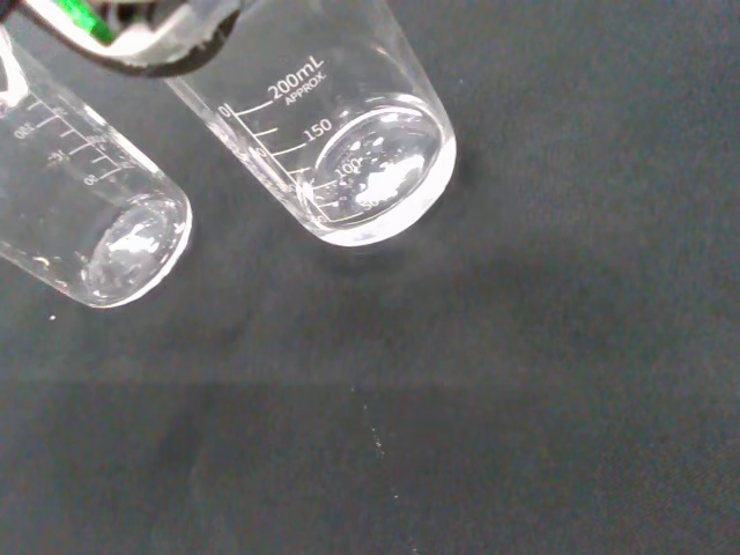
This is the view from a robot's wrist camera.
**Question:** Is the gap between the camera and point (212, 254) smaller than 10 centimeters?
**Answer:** no

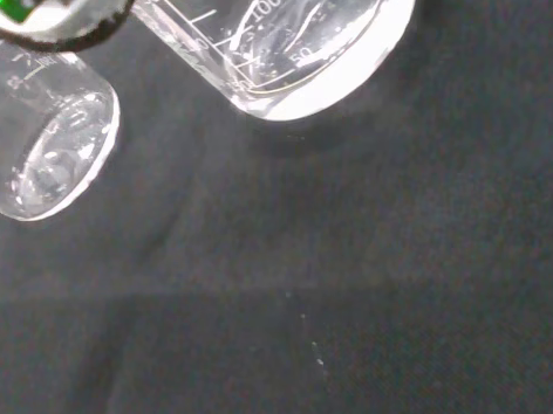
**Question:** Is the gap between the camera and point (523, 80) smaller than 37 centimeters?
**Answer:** yes

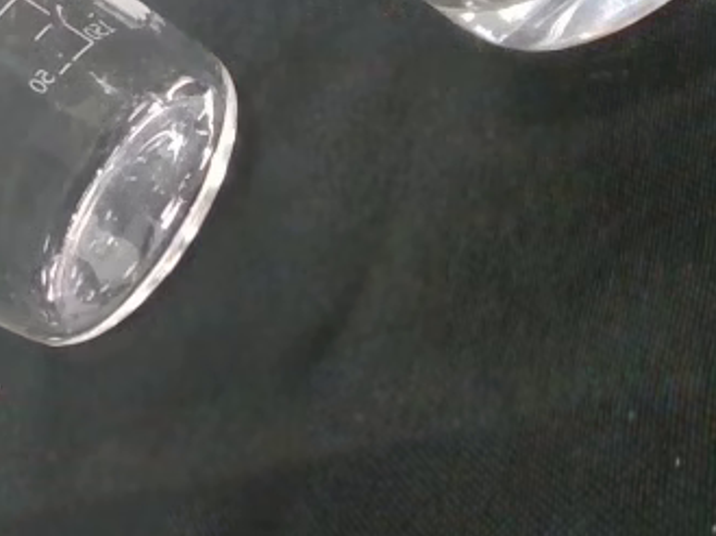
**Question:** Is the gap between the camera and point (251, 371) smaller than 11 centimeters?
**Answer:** no

